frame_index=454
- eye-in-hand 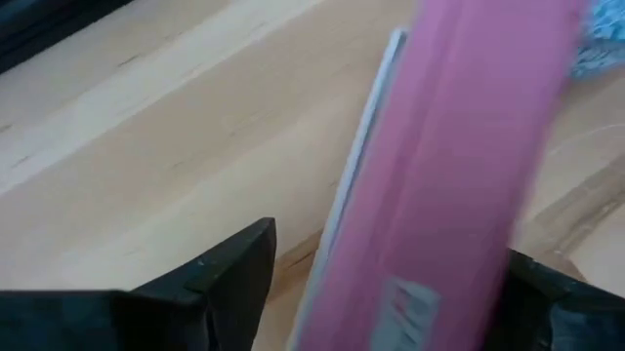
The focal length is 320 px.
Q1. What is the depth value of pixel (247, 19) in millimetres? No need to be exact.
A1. Approximately 124 mm

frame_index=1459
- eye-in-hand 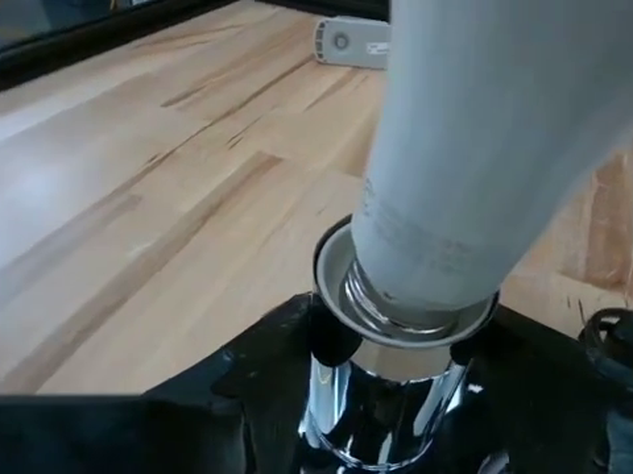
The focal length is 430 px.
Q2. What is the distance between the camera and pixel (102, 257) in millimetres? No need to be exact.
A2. Approximately 186 mm

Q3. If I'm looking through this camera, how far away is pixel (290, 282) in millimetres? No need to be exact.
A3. Approximately 180 mm

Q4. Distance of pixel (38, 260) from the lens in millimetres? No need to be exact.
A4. Approximately 182 mm

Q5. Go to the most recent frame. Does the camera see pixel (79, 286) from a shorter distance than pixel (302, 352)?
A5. No

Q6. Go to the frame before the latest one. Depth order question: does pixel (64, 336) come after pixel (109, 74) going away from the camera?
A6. No

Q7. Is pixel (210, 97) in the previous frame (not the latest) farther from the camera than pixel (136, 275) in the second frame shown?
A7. No

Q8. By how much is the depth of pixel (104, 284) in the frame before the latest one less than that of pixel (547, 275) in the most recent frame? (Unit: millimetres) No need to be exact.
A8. 85 mm

